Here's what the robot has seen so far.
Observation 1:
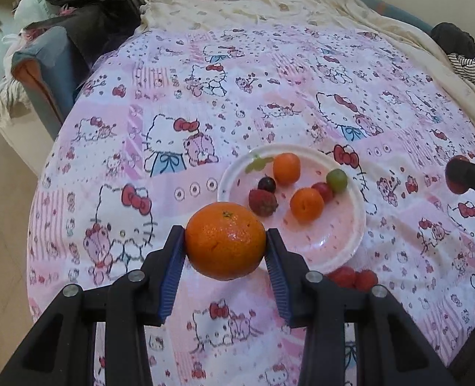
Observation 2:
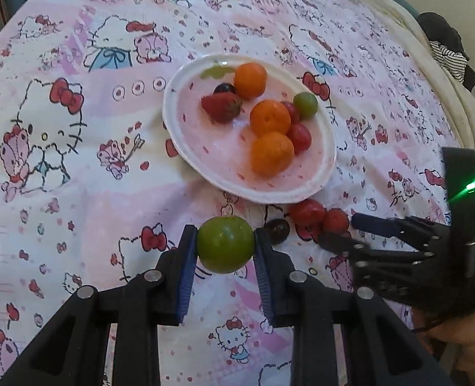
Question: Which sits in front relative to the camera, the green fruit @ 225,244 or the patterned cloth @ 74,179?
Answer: green fruit

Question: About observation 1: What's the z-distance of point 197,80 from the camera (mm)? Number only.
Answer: 436

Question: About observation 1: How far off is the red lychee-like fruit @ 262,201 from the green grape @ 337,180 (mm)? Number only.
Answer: 112

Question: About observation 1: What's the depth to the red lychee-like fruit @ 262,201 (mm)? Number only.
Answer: 279

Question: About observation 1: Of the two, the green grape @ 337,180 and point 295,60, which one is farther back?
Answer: point 295,60

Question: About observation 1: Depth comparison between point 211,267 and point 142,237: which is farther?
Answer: point 142,237

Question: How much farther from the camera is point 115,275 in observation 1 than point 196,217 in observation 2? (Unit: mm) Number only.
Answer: 41

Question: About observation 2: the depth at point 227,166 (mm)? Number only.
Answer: 216

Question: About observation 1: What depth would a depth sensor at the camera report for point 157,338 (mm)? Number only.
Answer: 194

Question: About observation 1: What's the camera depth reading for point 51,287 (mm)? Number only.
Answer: 196

